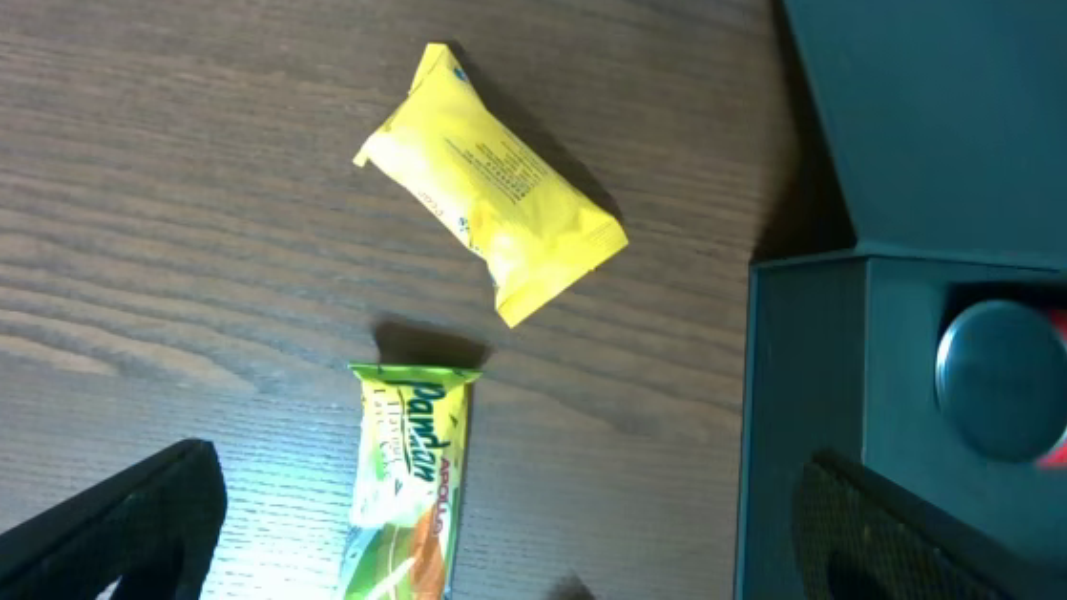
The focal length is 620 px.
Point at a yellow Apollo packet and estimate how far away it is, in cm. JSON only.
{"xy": [543, 235], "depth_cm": 25.7}
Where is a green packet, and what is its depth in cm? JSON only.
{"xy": [415, 396], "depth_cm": 25.2}
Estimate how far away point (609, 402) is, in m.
0.29
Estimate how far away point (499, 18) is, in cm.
29.2
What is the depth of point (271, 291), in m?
0.28
